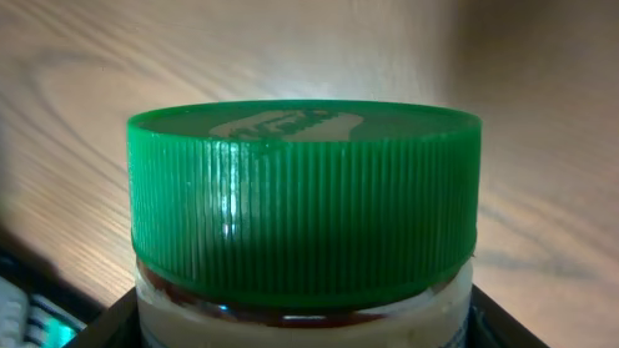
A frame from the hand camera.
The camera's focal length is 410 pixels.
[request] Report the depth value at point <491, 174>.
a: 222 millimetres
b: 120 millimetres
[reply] a
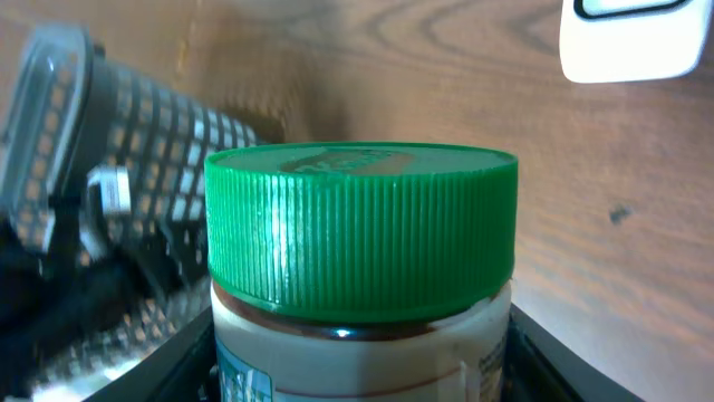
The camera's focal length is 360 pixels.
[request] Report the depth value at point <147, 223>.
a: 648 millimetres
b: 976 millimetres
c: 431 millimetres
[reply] c
